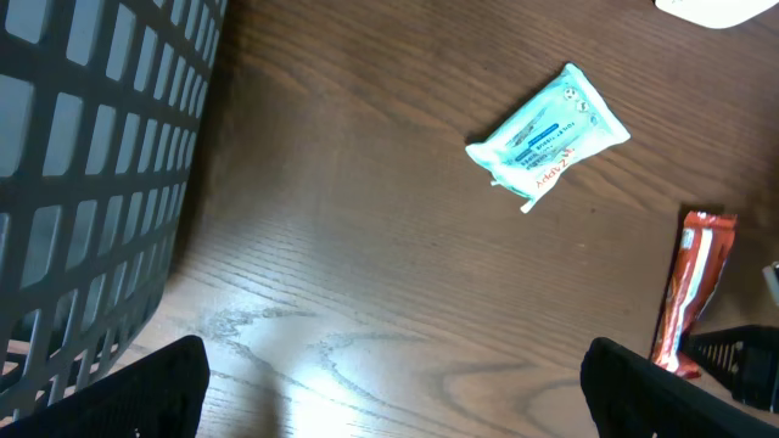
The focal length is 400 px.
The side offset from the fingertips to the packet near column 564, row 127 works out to 14.8 centimeters to the right.
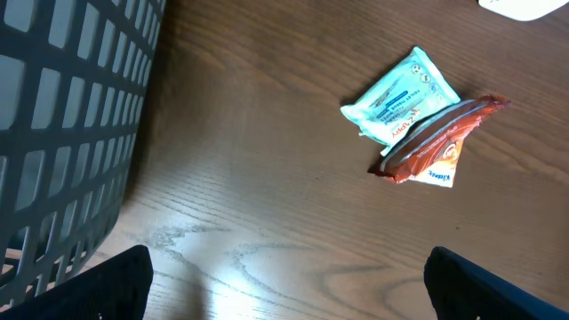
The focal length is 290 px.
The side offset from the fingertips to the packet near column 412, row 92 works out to 14.8 centimeters to the right.
